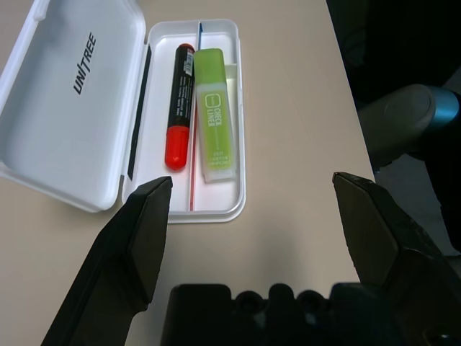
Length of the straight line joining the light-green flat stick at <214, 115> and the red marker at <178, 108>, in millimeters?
My estimate is 30mm.
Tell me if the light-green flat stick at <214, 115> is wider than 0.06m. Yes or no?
no
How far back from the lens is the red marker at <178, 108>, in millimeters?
Approximately 229mm.
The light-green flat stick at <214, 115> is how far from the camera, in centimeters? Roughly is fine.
About 22cm from the camera.
